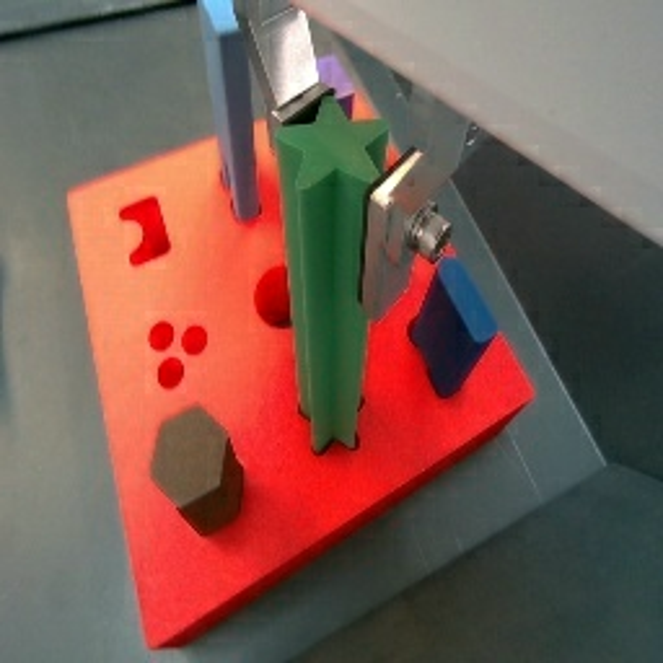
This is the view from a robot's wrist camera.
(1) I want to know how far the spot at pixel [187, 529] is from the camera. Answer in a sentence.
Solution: Relative to the camera, the spot at pixel [187, 529] sits at a depth of 0.202 m.
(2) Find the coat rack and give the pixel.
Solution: I can't see the coat rack here.
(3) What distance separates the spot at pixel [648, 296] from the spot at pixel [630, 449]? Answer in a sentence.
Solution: The vector from the spot at pixel [648, 296] to the spot at pixel [630, 449] has a length of 0.078 m.
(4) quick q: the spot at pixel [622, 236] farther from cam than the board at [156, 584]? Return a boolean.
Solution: true
